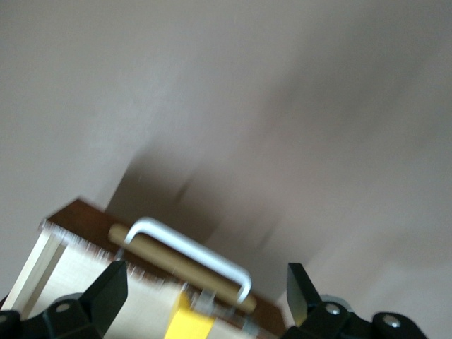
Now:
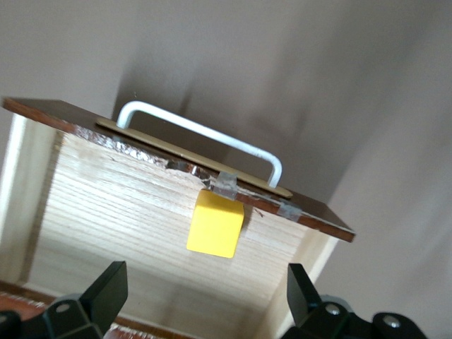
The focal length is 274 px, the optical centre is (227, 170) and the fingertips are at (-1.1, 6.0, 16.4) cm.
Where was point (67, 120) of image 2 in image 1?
[85, 237]
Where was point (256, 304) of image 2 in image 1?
out of view
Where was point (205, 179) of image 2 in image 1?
[188, 299]
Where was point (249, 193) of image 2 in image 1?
[221, 314]
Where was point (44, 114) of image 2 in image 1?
[67, 234]
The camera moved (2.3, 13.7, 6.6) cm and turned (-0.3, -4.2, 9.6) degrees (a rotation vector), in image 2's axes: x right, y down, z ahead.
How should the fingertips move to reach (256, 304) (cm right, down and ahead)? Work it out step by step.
Match in image 1: out of view, so can't triangulate
Depth ≈ 35.3 cm
Right of the camera = (x − centre x) × depth / focal length = (256 − 227) × 35.3 / 274 = 3.7 cm
Down from the camera = (y − centre y) × depth / focal length = (304 − 170) × 35.3 / 274 = 17.3 cm
From the fingertips = (right, down, depth) − fingertips = (3.7, 17.3, 35.3) − (-1.1, 6.0, 16.4) = (4.8, 11.3, 18.9) cm
Between the fingers? no
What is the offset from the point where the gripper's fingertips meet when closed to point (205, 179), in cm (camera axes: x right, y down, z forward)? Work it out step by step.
Match in image 1: (188, 299)
Lens distortion: small
Without the rotation = (188, 299) rotated by (0.3, 4.2, -9.6) degrees = (230, 300)
Shift in y = 300 − 179 = 121 px
Pixels from centre = 300 − 170 = 130 px
Depth = (focal length × move down − pixels from centre × move ahead) / shift = (274 × 13.7 − 130 × 6.6) / 121 = (3753.8 − 858) / 121 = 2895.8 / 121 = 23.9 cm
Right of the camera = (x − centre x) × depth / focal length = (205 − 227) × 23.9 / 274 = -1.9 cm
Down from the camera = (y − centre y) × depth / focal length = (179 − 170) × 23.9 / 274 = 0.8 cm
From the fingertips = (right, down, depth) − fingertips = (-1.9, 0.8, 23.9) − (-1.1, 6.0, 16.4) = (-0.8, -5.2, 7.5) cm
Between the fingers? no
